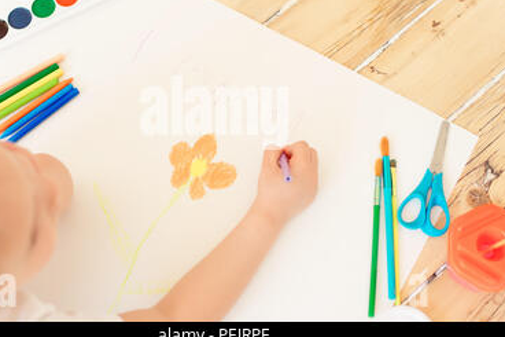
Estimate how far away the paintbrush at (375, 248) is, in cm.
64.9
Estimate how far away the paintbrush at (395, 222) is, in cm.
65.0
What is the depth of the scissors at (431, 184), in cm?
65.7
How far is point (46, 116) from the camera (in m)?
0.688
